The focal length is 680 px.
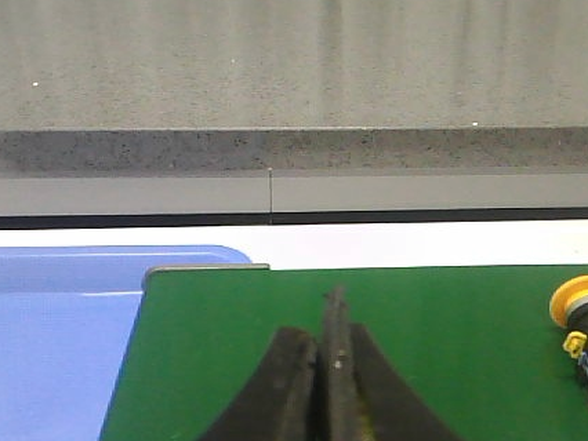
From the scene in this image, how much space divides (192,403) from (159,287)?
10.0 cm

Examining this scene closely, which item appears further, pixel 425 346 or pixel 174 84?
pixel 174 84

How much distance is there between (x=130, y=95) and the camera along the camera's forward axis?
633 mm

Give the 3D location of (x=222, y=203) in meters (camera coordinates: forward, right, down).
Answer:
(0.605, -0.063, -0.015)

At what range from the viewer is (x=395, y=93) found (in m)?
0.642

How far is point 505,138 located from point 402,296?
8.95 inches

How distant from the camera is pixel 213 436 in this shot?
0.081 meters

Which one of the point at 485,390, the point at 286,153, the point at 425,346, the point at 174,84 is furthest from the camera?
the point at 174,84

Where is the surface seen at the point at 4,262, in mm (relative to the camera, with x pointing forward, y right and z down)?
(511, -213, 31)

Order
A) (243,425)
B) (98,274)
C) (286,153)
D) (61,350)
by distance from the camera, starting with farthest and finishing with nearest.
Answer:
(286,153)
(98,274)
(61,350)
(243,425)

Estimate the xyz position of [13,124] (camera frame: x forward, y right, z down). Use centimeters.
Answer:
(57.2, -23.2, -8.0)

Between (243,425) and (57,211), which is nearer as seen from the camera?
(243,425)

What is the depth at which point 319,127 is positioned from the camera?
1.862 feet

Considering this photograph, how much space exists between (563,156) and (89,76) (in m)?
0.458

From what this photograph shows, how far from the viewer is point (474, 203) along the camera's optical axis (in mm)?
604

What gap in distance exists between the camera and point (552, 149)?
57.3cm

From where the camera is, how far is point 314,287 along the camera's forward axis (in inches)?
16.44

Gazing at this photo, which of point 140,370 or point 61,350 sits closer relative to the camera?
point 140,370

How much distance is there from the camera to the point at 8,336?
1.569 ft

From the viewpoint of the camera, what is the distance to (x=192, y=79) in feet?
2.227

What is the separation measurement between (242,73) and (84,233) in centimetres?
22.9

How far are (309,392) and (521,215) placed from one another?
0.556 meters

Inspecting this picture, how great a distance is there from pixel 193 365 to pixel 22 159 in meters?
0.306
